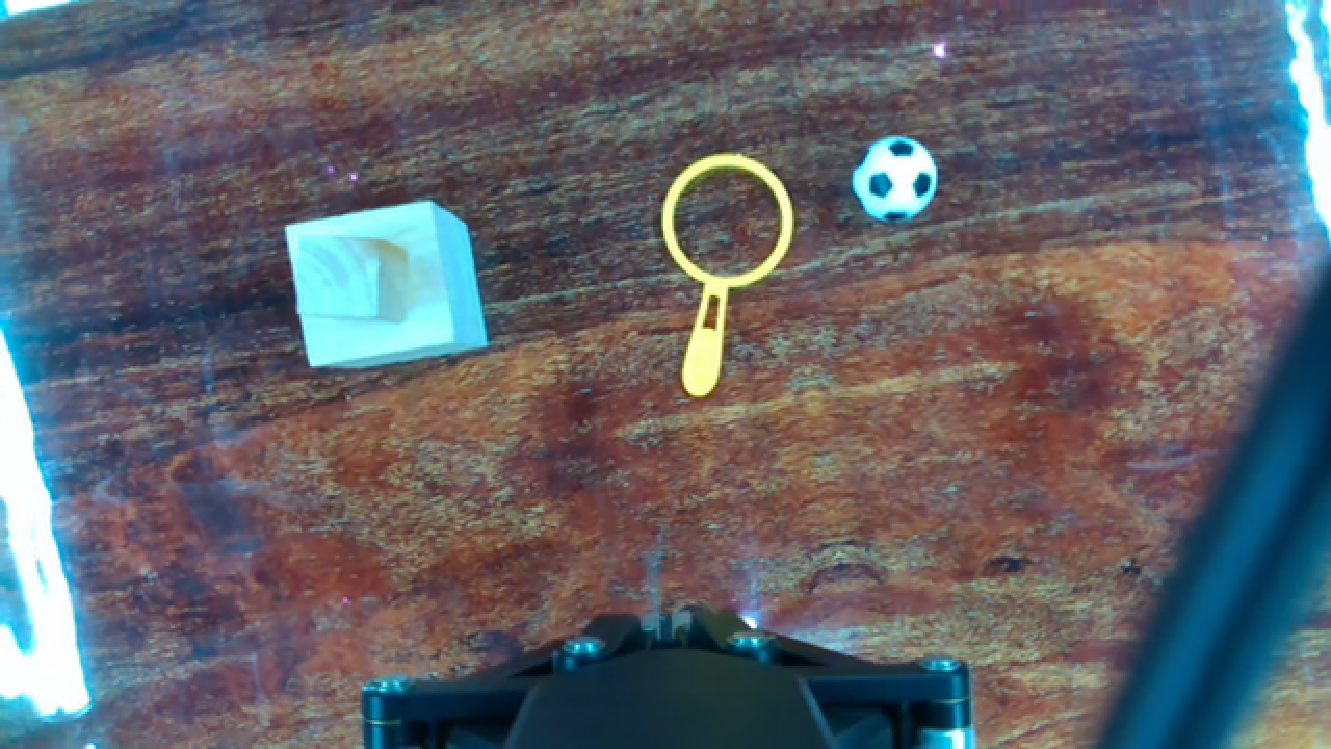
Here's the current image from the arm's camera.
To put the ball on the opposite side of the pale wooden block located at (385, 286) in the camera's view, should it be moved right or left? left
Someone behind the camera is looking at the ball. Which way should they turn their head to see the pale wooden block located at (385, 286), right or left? left
